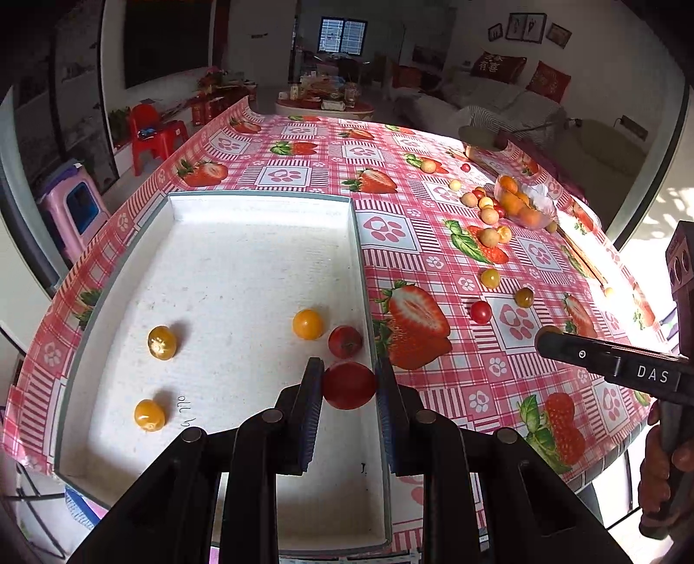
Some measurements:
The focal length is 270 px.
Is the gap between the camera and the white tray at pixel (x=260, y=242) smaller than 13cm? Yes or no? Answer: No
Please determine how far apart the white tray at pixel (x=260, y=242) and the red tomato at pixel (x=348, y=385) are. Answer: Roughly 18.6cm
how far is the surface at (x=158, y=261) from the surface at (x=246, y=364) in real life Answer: Roughly 14.9cm
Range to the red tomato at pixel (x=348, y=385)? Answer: Roughly 11.1cm
